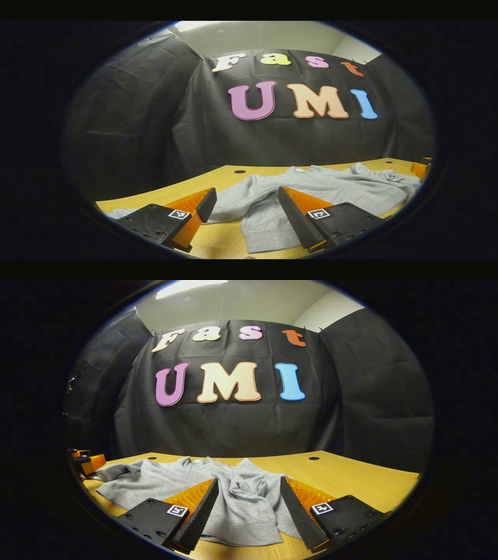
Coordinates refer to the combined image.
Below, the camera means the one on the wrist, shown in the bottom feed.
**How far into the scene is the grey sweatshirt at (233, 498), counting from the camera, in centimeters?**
It's roughly 21.1 cm from the lens.

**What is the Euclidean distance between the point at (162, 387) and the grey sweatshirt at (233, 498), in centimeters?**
My estimate is 87.3 cm.

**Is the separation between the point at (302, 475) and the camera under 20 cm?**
no

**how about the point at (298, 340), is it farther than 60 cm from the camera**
yes

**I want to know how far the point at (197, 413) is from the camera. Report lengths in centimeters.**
Estimated at 70.7 cm.

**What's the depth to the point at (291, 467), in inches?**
Approximately 18.0 in.

